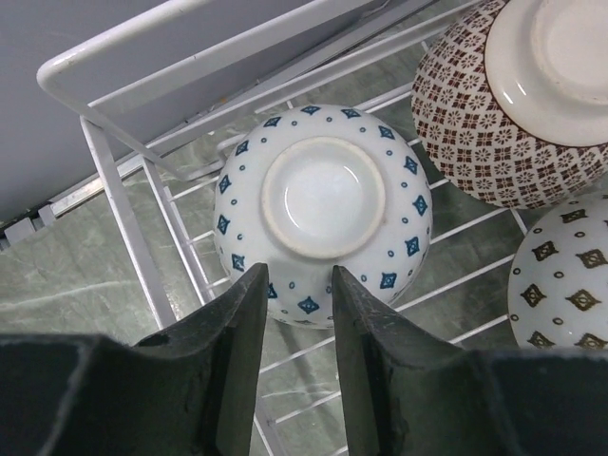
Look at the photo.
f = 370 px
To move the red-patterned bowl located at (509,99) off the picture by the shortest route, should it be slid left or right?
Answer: Right
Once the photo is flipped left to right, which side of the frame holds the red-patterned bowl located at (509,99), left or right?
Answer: Left
